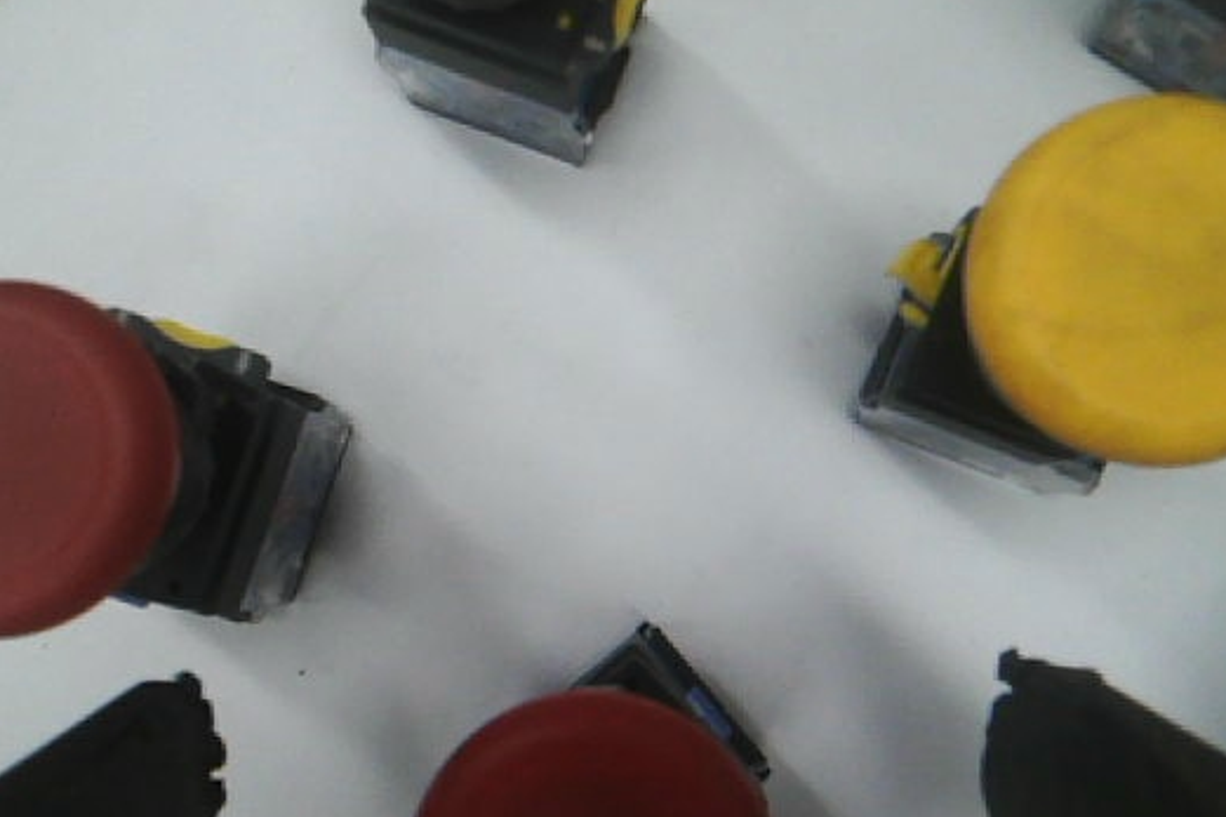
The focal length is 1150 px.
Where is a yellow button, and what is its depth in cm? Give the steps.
Pixel: (1158, 264)
Edges: (1157, 95), (1157, 462)
Apparent size = 462 - 95 = 367 px
True size: about 3.7 cm
Distance from the camera = focal length * true size / apparent size = 1150 * 3.7 / 367 = 11.6 cm
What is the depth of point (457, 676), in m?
0.191
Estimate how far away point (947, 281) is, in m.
0.151
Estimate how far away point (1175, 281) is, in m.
0.115
